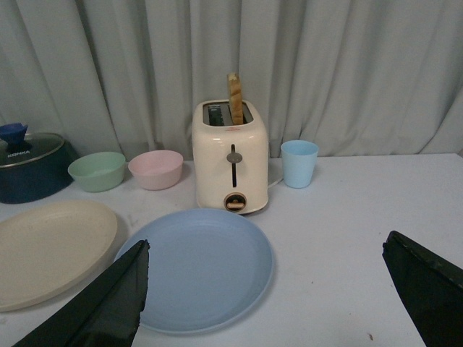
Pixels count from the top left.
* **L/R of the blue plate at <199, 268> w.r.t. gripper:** left
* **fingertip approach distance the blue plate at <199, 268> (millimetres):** 224
